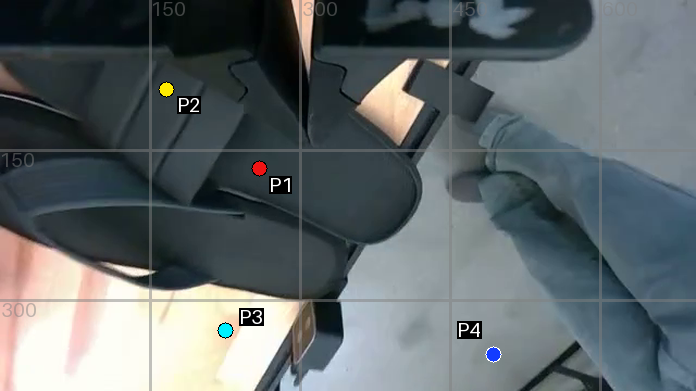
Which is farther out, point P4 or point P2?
point P4
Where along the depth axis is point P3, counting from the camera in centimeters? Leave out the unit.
33.7
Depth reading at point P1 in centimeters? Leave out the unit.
23.5
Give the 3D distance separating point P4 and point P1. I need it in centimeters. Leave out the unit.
173.1
